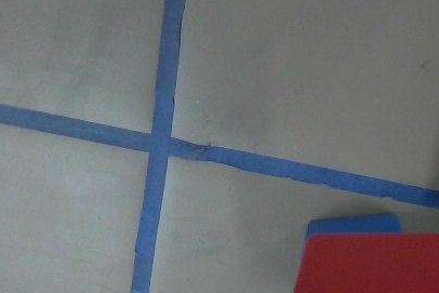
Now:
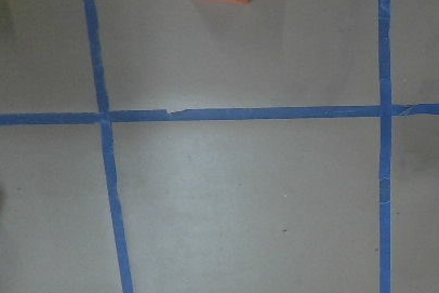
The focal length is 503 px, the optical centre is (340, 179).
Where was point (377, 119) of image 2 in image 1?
[144, 155]
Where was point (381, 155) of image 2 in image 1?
[143, 215]
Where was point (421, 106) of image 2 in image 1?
[220, 151]
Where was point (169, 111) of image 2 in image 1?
out of view
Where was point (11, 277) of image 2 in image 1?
out of view
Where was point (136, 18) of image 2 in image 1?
out of view
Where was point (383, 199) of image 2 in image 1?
[138, 285]
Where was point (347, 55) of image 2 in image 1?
[105, 38]
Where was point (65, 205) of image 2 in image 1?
out of view
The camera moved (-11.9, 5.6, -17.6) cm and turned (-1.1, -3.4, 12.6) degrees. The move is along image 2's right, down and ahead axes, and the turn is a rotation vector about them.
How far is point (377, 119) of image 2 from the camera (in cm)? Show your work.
Same point in image 1: (144, 155)
Lens distortion: small
With the camera's turn undone = (144, 155) rotated by (1.1, 3.4, -12.6) degrees = (176, 185)
Shift in x = 176 - 377 = -201 px
Pixels from centre = 176 - 340 = -164 px
Depth = (focal length * move right - pixels from centre * move ahead) / shift = (503 * (-11.9) - (-164) * (-17.6)) / (-201) = (-5985.7 - 2886.4) / (-201) = -8872.1 / (-201) = 44.1 cm
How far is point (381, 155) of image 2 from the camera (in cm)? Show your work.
Same point in image 1: (143, 215)
Lens distortion: small
With the camera's turn undone = (143, 215) rotated by (1.1, 3.4, -12.6) degrees = (188, 243)
Shift in x = 188 - 381 = -193 px
Pixels from centre = 188 - 340 = -152 px
Depth = (focal length * move right - pixels from centre * move ahead) / shift = (503 * (-11.9) - (-152) * (-17.6)) / (-193) = (-5985.7 - 2675.2) / (-193) = -8660.9 / (-193) = 44.9 cm
